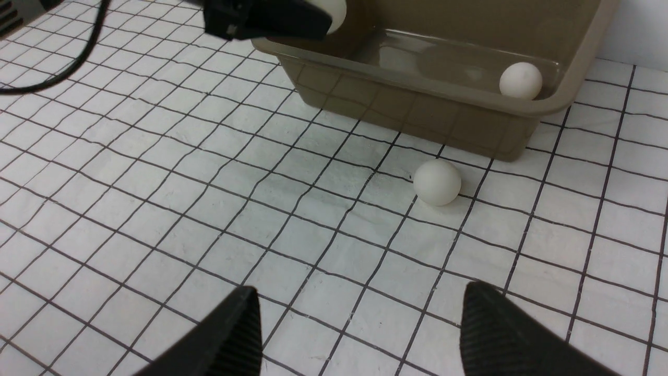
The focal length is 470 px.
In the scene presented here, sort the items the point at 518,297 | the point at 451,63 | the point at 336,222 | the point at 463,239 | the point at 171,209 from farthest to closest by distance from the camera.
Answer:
the point at 451,63 → the point at 171,209 → the point at 336,222 → the point at 463,239 → the point at 518,297

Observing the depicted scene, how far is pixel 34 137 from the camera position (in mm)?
565

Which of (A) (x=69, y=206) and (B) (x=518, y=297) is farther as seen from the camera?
(A) (x=69, y=206)

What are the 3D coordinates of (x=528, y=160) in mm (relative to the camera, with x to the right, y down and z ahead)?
(169, -33, 436)

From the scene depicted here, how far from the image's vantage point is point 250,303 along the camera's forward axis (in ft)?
0.350

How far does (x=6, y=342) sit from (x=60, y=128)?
0.925 feet

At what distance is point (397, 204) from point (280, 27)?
0.578 ft

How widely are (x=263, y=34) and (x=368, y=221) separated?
17.5cm

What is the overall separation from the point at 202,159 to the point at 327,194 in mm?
147

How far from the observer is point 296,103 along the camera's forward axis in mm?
535

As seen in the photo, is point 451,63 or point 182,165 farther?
point 451,63

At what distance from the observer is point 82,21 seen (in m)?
0.765

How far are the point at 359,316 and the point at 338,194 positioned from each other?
0.412 feet

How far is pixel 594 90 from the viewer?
49.0 centimetres

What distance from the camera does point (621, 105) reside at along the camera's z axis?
1.543 feet

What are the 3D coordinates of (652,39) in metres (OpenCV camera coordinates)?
(0.312, -0.159, 0.480)

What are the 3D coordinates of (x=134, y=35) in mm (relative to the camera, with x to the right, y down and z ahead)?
(-314, -242, 712)

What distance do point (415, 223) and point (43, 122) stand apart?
479mm

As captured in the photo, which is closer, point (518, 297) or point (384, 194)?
point (518, 297)

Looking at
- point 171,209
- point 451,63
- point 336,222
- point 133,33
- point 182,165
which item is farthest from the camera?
point 133,33

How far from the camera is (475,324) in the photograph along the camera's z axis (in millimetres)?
105

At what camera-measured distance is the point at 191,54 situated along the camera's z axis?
0.644 meters

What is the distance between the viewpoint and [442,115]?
41.6 cm
